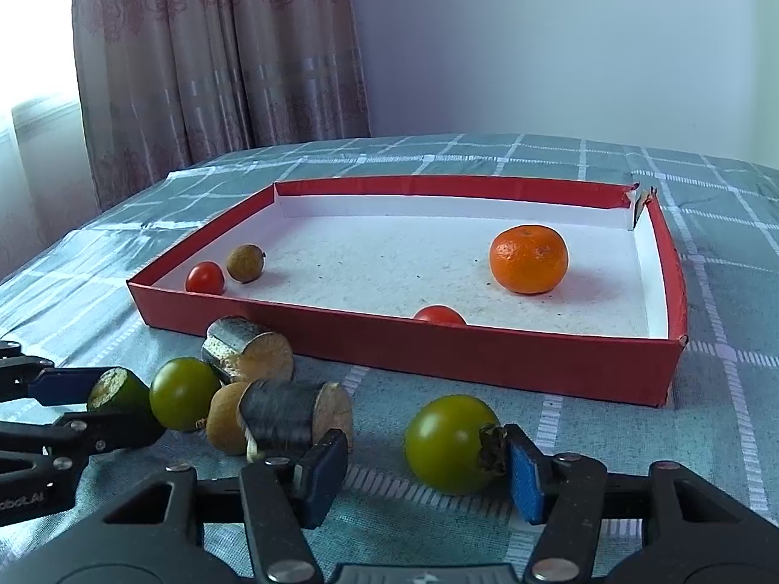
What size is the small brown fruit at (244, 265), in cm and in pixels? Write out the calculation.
True span ≈ 2.7 cm
Edge pixels: (242, 284), (247, 244)
Span in the image = sqrt((247 - 242)^2 + (284 - 244)^2) = 40 px
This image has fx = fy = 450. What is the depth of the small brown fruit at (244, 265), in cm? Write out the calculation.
Depth = focal length * true span / span in the image = 450 * 2.7 / 40 = 30.4 cm
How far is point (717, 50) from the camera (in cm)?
70.8
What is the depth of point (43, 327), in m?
0.28
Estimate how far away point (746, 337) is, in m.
0.20
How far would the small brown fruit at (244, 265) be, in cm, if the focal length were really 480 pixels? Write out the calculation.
Depth = focal length * true span / span in the image = 480 * 2.7 / 40 = 32.4 cm
